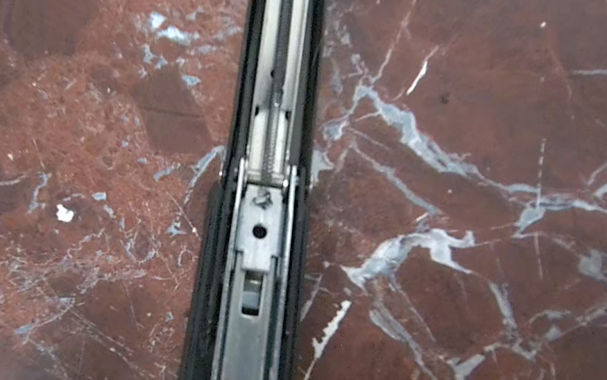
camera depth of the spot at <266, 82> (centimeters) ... 14.1
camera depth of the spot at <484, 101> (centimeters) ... 18.2
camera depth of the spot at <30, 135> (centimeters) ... 15.0
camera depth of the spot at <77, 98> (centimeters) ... 15.8
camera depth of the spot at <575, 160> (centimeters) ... 18.0
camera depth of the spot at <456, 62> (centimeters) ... 18.6
